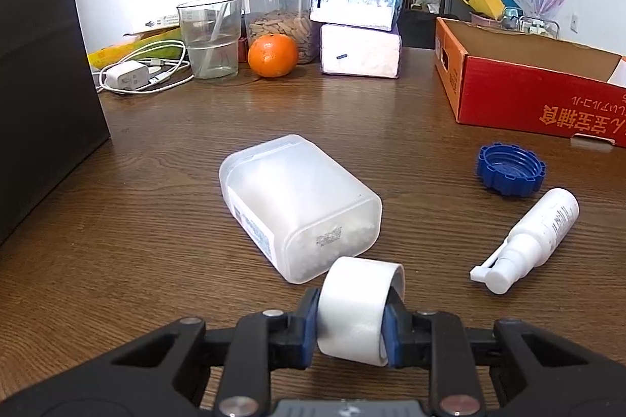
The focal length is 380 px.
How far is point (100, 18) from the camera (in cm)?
247.1
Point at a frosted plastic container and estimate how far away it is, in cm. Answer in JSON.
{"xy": [303, 209], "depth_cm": 19.2}
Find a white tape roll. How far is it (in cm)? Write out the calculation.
Pixel: (357, 284)
Edge pixels: (348, 359), (368, 259)
Size in the image = sqrt((368 - 348)**2 + (359 - 259)**2) = 102 px
Actual size ~ 3.9 cm
Distance = focal length * actual size / size in the image = 380 * 3.9 / 102 = 14.5 cm
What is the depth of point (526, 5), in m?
1.98
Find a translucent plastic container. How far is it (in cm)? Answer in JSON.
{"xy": [275, 5], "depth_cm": 46.3}
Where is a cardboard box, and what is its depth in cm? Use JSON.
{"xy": [509, 80], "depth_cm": 32.6}
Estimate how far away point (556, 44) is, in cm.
49.3
